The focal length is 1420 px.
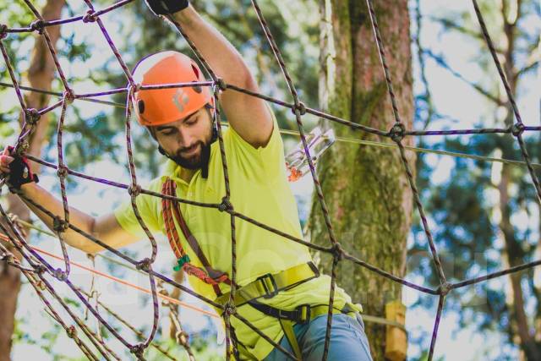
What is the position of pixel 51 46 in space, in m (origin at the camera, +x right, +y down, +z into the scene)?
(-0.56, -0.34, 3.63)

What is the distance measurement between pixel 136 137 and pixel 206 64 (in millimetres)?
10753

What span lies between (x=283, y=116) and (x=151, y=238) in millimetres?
10521

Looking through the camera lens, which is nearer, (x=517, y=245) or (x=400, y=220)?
(x=400, y=220)

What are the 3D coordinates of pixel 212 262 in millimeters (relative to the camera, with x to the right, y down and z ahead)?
(-158, 224, 3888)

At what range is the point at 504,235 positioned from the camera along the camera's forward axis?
15477 mm

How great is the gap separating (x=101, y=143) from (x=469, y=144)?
4.65 meters

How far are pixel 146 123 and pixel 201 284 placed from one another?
476 millimetres

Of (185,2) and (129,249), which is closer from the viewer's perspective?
(185,2)

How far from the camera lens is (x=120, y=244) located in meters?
4.75

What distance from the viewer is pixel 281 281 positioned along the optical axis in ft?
12.4

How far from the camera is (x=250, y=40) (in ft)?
45.6

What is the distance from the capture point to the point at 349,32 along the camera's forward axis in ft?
21.0

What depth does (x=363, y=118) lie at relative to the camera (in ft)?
19.7

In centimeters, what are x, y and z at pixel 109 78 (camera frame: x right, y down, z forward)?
(-152, -97, 1345)

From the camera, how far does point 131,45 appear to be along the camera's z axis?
13987 mm

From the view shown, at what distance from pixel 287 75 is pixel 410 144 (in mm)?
2604

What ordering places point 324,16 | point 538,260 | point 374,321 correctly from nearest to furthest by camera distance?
point 538,260 < point 374,321 < point 324,16

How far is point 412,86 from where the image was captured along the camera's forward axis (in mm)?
6336

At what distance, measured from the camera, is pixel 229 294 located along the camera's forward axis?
385 centimetres

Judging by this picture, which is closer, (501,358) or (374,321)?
(374,321)

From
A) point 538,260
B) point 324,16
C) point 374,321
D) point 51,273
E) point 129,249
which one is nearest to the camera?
point 538,260

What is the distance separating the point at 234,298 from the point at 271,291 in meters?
0.10
